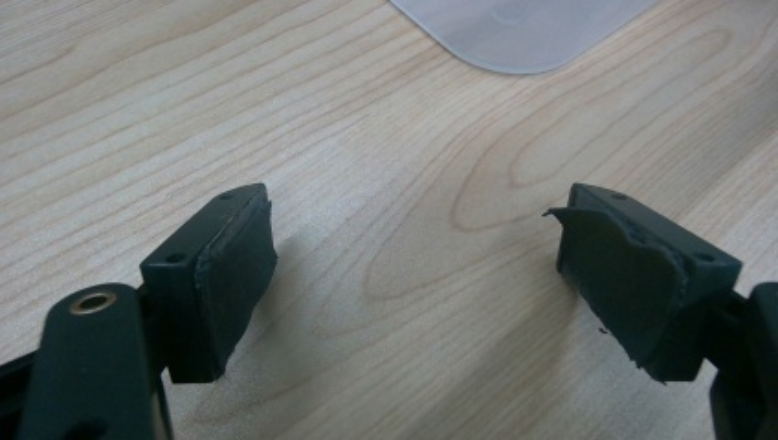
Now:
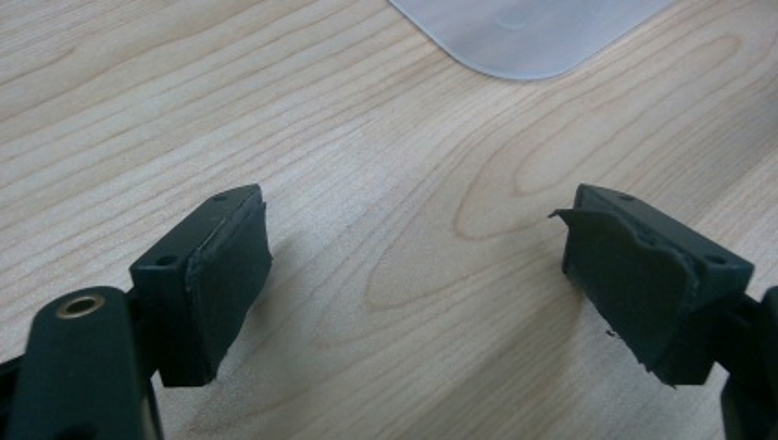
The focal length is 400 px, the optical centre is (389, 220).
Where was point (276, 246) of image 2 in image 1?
[276, 240]
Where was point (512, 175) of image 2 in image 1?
[508, 167]
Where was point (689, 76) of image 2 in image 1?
[680, 69]
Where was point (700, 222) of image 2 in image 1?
[692, 212]
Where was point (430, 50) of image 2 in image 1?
[427, 45]
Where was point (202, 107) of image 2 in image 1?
[201, 104]
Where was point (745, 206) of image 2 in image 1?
[737, 195]
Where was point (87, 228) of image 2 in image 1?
[88, 223]
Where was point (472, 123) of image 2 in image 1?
[468, 117]
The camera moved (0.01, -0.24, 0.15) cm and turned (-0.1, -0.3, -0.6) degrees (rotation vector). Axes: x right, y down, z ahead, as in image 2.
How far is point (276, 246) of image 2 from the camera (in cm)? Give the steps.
Match in image 1: (276, 240)
Lens distortion: small
Corrected for the turn = (276, 240) rotated by (0.1, 0.3, 0.6) degrees = (278, 238)
Parallax in y = 238 - 246 = -8 px, too small to triangulate
Estimated depth ≈ 10.8 cm
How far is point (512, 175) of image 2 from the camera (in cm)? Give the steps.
Match in image 1: (508, 167)
Lens distortion: small
Corrected for the turn = (508, 167) rotated by (0.1, 0.3, 0.6) degrees = (511, 167)
Parallax in y = 167 - 175 = -8 px, too small to triangulate
Estimated depth ≈ 11.8 cm
